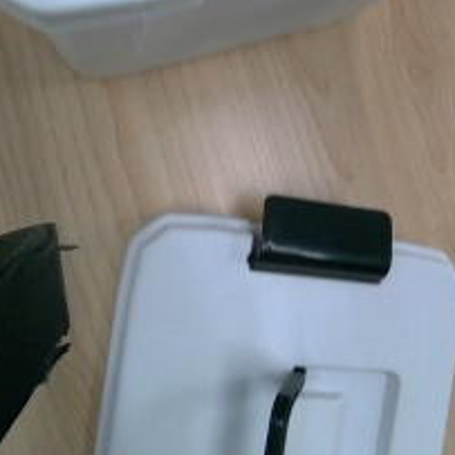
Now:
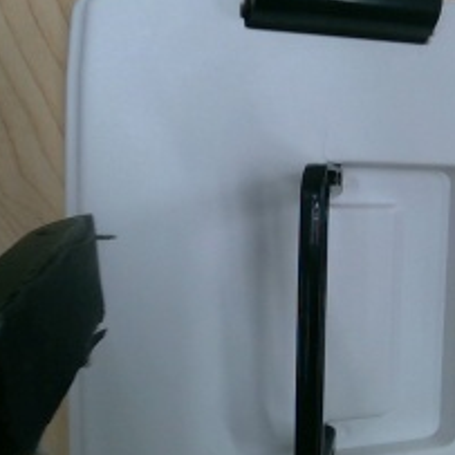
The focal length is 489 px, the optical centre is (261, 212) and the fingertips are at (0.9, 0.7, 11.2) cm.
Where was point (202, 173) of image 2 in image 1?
[203, 370]
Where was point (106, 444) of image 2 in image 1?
out of view
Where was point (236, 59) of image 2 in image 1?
[240, 291]
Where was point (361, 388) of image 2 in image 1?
out of view
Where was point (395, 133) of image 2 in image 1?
[348, 346]
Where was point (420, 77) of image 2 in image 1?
[372, 307]
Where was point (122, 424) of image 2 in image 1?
out of view
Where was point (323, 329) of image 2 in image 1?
out of view
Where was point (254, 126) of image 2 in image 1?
[245, 338]
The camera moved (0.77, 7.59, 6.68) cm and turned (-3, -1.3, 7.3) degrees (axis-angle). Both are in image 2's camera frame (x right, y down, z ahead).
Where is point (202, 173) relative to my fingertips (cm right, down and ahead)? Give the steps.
Match in image 1: (203, 370)
Lens distortion: small
With the camera's turn undone = (203, 370) rotated by (3, 1.3, -7.3) degrees = (234, 347)
Disparity in y = 347 − 173 = 174 px
Pixels from centre = 347 − 212 = 135 px
Depth = (focal length × move down − pixels from centre × move ahead) / disparity = (489 × 7.59 − 135 × 6.68) / 174 = (3711.51 − 901.8) / 174 = 2809.71 / 174 = 16.1 cm
Right of the camera = (x − centre x) × depth / focal length = (202 − 261) × 16.1 / 489 = -1.9 cm
Down from the camera = (y − centre y) × depth / focal length = (173 − 212) × 16.1 / 489 = -1.3 cm
From the fingertips = (right, down, depth) − fingertips = (-1.9, -1.3, 16.1) − (0.9, 0.7, 11.2) = (-2.8, -2.0, 4.9) cm
Is that point where the fingertips would close? no
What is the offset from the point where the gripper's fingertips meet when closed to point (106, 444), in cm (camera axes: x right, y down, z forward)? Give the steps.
Match in image 1: out of view, so can't triangulate
Estimated depth ≈ 15.8 cm
Right of the camera = (x − centre x) × depth / focal length = (106 − 261) × 15.8 / 489 = -5.0 cm
Down from the camera = (y − centre y) × depth / focal length = (444 − 212) × 15.8 / 489 = 7.5 cm
From the fingertips = (right, down, depth) − fingertips = (-5.0, 7.5, 15.8) − (0.9, 0.7, 11.2) = (-5.9, 6.8, 4.6) cm
Is that point where the fingertips would close? no
